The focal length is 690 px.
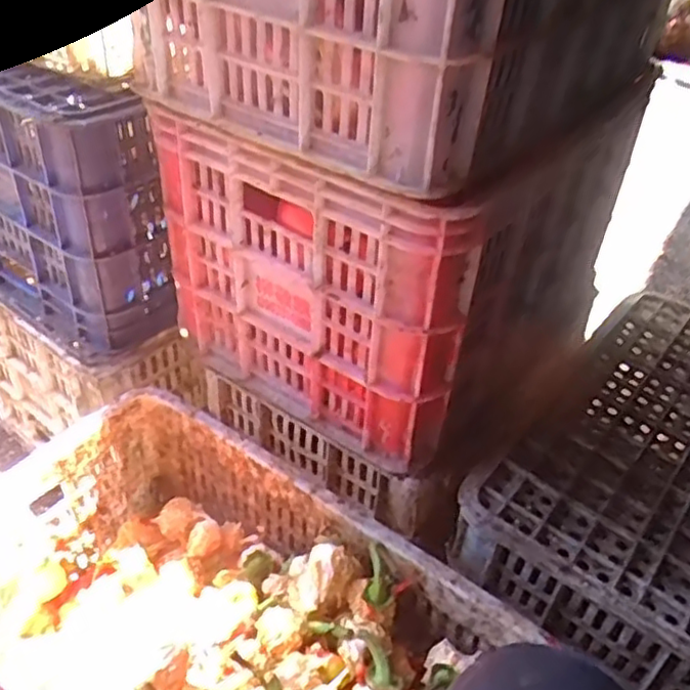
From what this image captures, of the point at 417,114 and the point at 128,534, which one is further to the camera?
the point at 128,534

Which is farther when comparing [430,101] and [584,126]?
[584,126]

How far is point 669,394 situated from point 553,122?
41.2 centimetres

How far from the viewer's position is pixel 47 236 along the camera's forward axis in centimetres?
76.3

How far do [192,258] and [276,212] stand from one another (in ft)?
0.453

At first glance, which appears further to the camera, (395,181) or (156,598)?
(156,598)

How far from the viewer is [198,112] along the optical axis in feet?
1.946

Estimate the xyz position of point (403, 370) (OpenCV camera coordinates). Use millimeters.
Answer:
(52, 22, 610)

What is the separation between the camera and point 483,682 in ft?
1.141

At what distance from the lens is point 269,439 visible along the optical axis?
0.826 metres

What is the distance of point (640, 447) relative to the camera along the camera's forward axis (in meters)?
0.761

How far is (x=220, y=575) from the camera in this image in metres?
0.706

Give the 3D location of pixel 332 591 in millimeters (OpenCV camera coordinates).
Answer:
(-11, 219, 617)

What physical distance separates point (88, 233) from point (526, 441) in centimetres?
50.8

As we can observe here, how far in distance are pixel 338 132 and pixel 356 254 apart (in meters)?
0.101

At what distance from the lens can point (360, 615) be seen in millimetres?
612

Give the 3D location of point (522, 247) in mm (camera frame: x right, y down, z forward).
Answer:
(162, -89, 634)

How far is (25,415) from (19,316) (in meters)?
0.215

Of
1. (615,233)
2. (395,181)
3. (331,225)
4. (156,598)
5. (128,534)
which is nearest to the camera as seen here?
(395,181)

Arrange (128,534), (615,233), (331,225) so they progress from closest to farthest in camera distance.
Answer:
(331,225) < (128,534) < (615,233)

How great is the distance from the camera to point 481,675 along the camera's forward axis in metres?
0.355

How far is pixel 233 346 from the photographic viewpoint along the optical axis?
76.9cm

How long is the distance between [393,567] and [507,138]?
38.8cm
